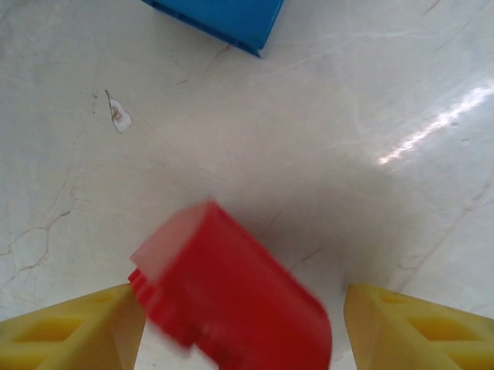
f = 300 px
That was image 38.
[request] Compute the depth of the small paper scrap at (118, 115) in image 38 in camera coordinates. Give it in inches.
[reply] 3.4
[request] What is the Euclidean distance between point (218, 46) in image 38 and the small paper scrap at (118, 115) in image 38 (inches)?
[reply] 1.3
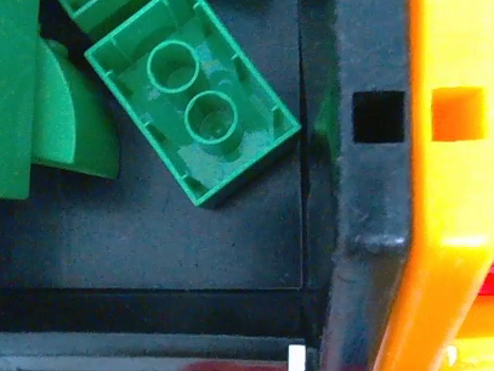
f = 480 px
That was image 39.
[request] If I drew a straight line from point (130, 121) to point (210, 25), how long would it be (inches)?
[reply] 1.5
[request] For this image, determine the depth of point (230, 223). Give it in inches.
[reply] 5.3
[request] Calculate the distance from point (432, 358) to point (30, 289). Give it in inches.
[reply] 4.4
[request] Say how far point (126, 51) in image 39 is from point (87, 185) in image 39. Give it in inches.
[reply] 1.6
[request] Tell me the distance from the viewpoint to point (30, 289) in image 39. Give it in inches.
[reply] 5.4
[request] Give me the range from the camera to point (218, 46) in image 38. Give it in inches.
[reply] 3.0
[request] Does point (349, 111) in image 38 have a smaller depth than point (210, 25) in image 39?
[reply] yes
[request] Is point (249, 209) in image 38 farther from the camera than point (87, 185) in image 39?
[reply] no
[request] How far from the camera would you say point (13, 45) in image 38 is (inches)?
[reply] 3.2
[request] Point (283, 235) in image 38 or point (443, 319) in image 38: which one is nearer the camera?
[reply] point (443, 319) in image 38
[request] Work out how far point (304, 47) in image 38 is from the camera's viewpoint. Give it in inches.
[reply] 3.0
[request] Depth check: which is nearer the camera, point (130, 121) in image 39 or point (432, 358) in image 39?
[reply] point (432, 358) in image 39
